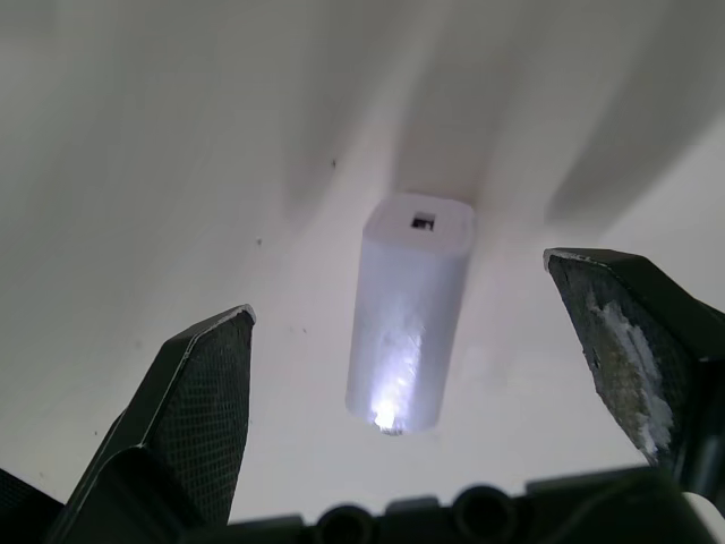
Determine the physical width of the white charger. Roughly is fine. Write numbers in words.
=> two centimetres
Measure longest side of the white charger. Roughly is fine. Write numbers in words.
=> six centimetres
